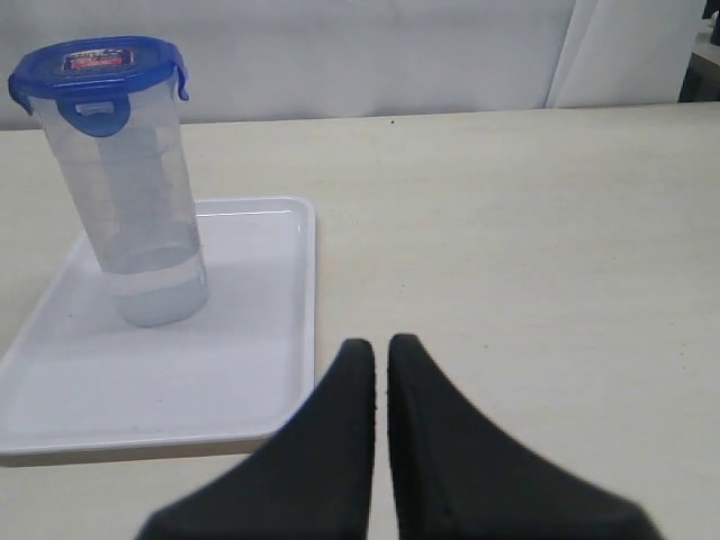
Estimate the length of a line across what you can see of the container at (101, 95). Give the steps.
True span ~ 17.8 cm
Edge pixels: (93, 40), (120, 314)
Span in pixels = sqrt((120 - 93)**2 + (314 - 40)**2) = 275 px
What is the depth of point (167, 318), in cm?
38.7
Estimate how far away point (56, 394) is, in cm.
34.0
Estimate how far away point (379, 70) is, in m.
0.668
